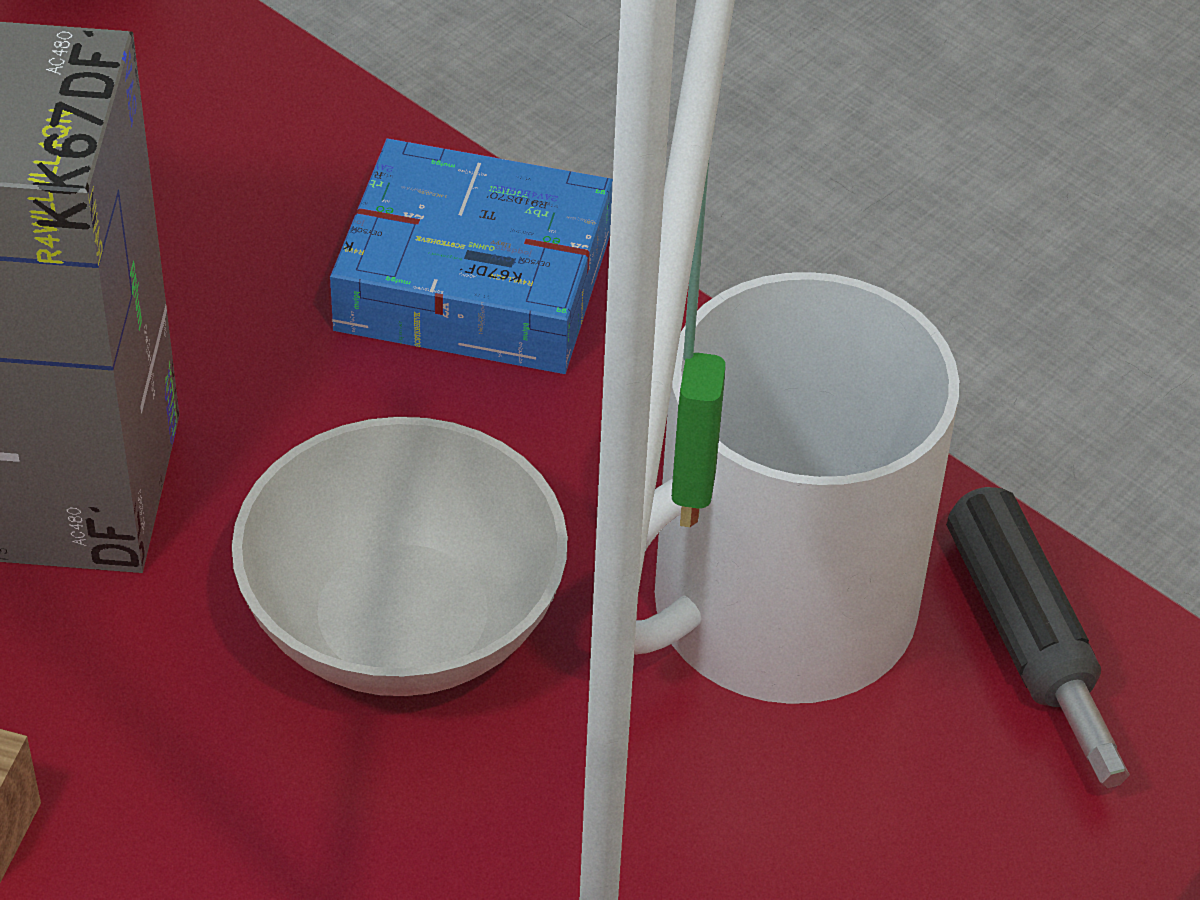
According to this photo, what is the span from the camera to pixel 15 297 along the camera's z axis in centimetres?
80.2

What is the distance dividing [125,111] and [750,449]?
22.4 centimetres

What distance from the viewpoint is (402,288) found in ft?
3.085

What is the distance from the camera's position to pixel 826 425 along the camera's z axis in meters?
0.889

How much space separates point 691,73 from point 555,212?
1.172 ft

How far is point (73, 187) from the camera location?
30.26 inches

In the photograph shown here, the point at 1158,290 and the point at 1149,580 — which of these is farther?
the point at 1158,290

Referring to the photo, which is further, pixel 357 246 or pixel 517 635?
pixel 357 246

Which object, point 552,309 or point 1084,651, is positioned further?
point 552,309

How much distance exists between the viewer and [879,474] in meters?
0.793

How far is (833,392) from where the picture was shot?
877 mm

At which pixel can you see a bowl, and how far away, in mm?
(399, 554), 896 mm

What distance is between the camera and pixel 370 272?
944 millimetres

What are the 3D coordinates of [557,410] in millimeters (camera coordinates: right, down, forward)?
(-14, -13, 943)

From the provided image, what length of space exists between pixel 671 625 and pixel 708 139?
0.272 meters

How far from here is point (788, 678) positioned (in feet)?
2.814

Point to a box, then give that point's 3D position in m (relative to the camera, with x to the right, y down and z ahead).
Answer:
(472, 255), at (-0.043, -0.065, 0.951)

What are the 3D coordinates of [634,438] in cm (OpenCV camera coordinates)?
(0.6, -0.2, 52.3)

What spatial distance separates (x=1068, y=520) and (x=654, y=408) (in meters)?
1.190
